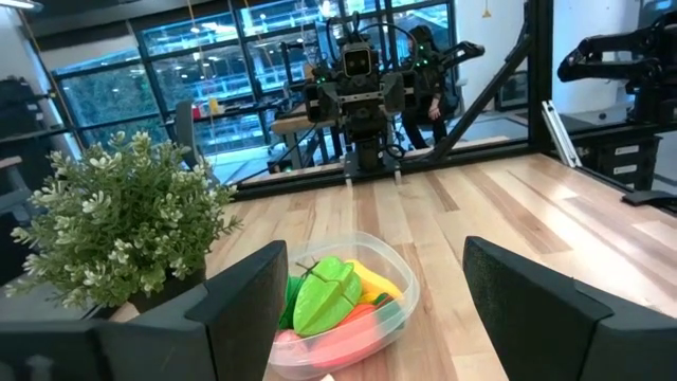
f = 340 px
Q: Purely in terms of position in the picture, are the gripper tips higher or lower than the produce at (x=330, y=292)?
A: In the picture, the gripper tips appear higher than the produce at (x=330, y=292).
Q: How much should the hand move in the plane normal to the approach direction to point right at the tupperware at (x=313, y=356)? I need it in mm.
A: The alignment correction needed for the tupperware at (x=313, y=356) in the gripper's frame is 34 mm left and 166 mm down.
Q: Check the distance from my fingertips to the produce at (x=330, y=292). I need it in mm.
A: The produce at (x=330, y=292) is located 201 mm from the end effector's fingertips.
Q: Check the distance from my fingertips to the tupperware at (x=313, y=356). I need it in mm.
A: The tupperware at (x=313, y=356) is located 209 mm from the end effector's fingertips.
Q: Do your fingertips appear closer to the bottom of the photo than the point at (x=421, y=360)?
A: No.
